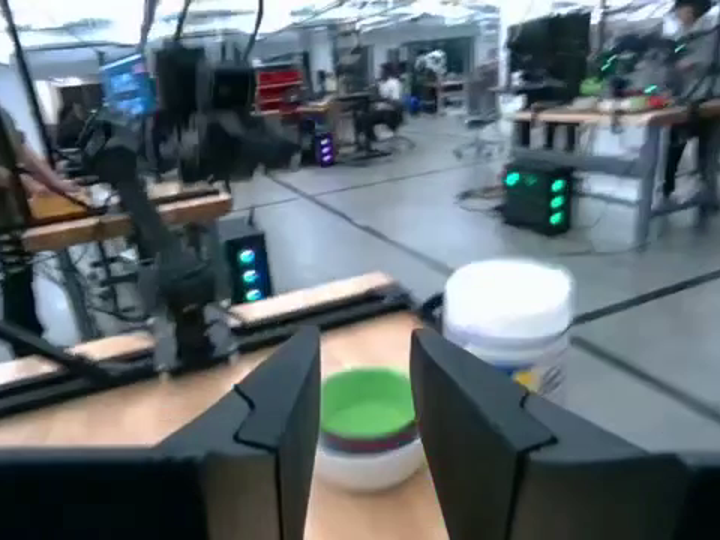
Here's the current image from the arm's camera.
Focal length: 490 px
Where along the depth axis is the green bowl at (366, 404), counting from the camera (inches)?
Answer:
23.2 inches
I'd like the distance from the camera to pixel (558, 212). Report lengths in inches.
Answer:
144.2 inches
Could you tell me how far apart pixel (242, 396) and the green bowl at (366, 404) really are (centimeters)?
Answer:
53.9 centimeters
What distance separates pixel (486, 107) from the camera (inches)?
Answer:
213.2 inches
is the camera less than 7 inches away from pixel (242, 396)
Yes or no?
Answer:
Yes
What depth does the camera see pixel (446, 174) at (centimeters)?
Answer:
527.9 centimeters
